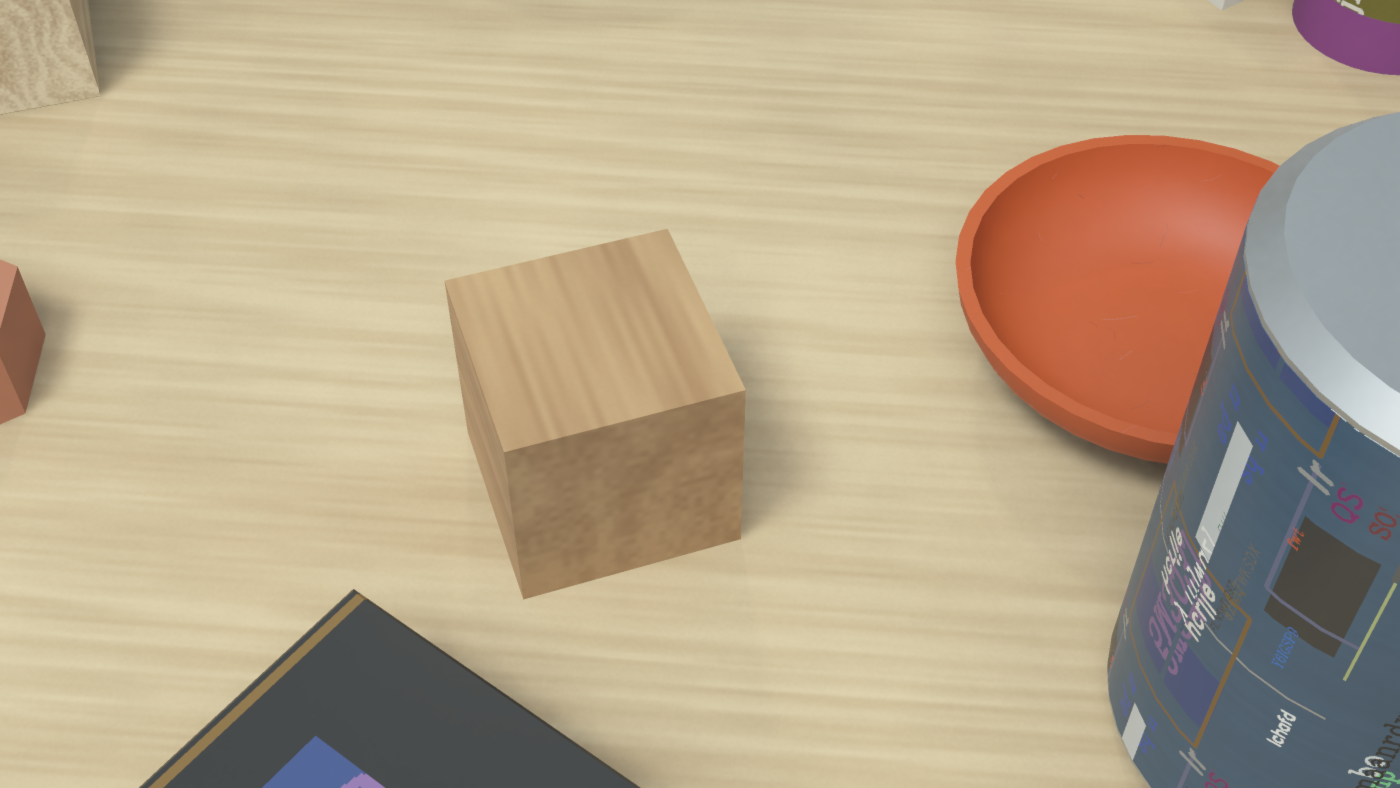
Kindly provide the distance between pixel [255, 408] and the block at [599, 410]. Answer: about 9.3cm
Is pixel [255, 408] located more distant from the camera compared to pixel [947, 40]? Answer yes or no. Answer: no
Depth to the block at [599, 410], please. Answer: about 29.2cm
Where along the depth axis is pixel [705, 327], counting from the camera? Answer: about 30.5cm
Is pixel [458, 421] nearer to the camera than pixel [1244, 703], or the other way round? Answer: pixel [1244, 703]
Distance of pixel [705, 327] relative to pixel [198, 568]? Answer: about 10.7cm
